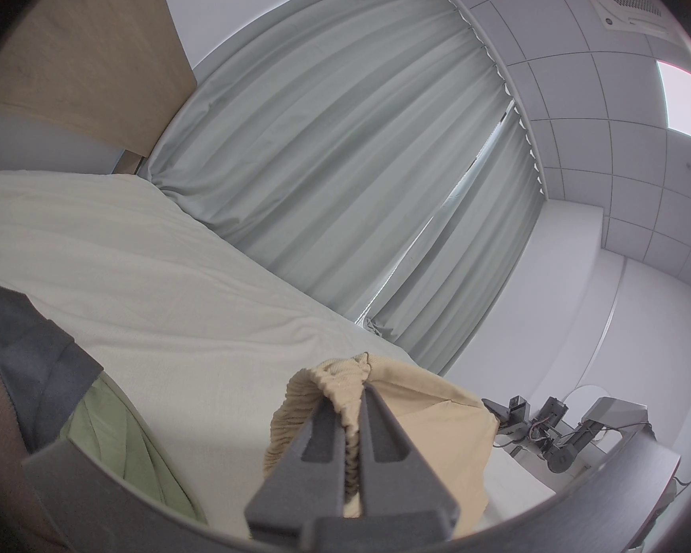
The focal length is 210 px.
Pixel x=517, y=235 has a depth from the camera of 1755 mm.
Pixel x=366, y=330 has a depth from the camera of 1333 mm.
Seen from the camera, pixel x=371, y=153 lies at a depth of 985 mm.
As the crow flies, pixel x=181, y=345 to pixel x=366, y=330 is 1191 mm.
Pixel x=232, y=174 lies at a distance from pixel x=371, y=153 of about 698 mm.
